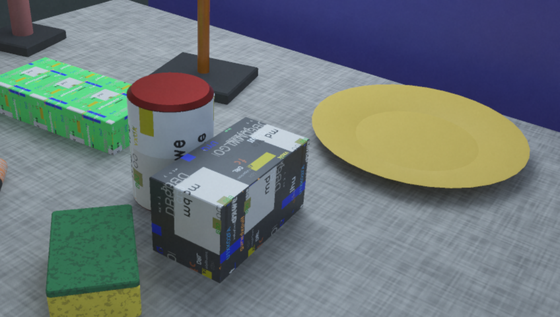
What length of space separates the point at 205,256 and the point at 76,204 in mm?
155

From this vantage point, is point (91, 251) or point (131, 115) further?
point (131, 115)

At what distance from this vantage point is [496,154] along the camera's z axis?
2.222 feet

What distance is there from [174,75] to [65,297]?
0.718 ft

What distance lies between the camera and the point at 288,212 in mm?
563

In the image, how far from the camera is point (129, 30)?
963 millimetres

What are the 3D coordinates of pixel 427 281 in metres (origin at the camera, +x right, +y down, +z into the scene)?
(0.120, 0.100, 0.509)

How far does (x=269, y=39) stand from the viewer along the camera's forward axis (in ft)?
3.435

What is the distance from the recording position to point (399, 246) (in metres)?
0.546

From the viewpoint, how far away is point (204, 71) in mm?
800

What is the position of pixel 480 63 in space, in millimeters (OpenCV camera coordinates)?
(274, -130, 858)

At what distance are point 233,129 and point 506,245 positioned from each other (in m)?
0.263

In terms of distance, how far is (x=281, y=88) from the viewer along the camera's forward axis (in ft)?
2.673

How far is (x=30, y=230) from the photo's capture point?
0.532 m

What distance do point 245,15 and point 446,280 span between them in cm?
67.0

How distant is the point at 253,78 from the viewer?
32.50 inches

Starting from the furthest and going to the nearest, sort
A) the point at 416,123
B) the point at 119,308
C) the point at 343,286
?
the point at 416,123, the point at 343,286, the point at 119,308

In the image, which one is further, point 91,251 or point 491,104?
point 491,104

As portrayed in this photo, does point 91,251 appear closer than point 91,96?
Yes

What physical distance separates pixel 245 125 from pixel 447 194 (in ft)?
0.706

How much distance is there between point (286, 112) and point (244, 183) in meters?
0.284

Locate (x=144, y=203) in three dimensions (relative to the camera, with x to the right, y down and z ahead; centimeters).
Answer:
(-12.1, 4.0, 56.0)

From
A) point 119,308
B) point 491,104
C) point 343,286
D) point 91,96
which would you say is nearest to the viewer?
point 119,308
